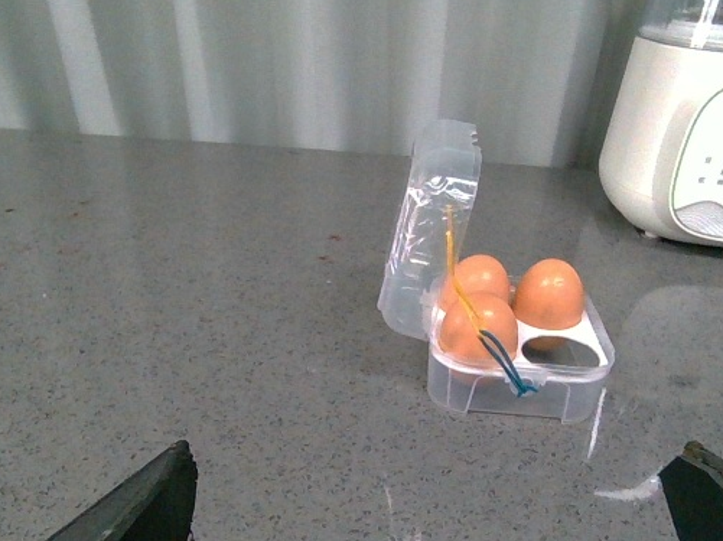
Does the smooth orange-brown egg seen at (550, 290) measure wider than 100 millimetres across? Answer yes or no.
no
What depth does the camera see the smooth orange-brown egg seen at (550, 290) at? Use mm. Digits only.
331
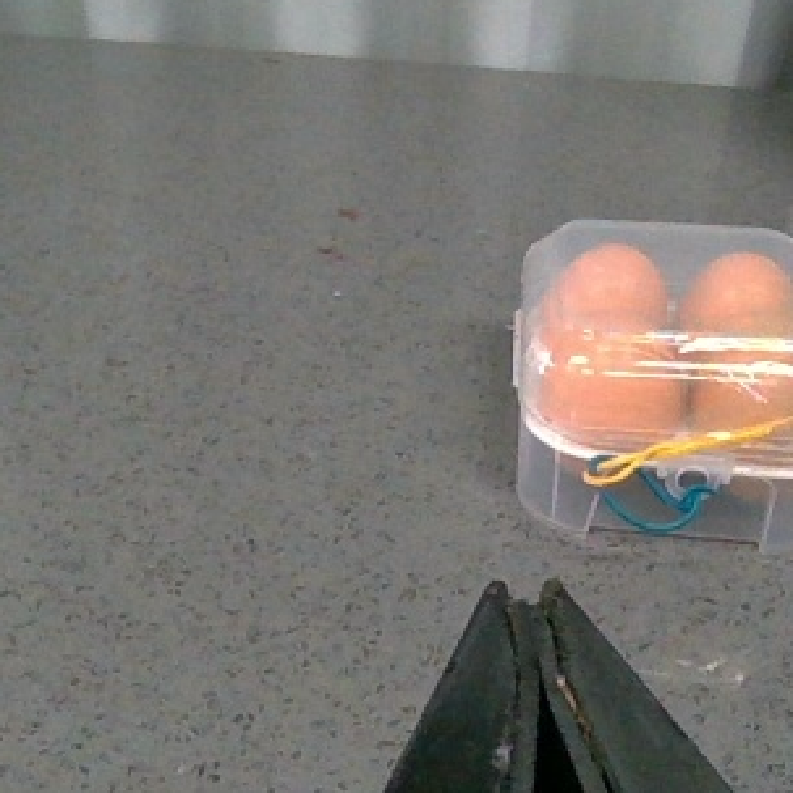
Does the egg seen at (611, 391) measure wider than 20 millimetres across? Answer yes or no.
yes
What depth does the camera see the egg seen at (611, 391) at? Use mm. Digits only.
296
